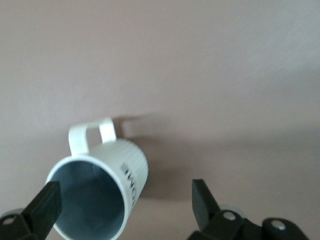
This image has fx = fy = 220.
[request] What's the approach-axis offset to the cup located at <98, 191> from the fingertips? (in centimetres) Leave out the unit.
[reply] 8.6
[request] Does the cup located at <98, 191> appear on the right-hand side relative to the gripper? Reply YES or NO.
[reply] NO
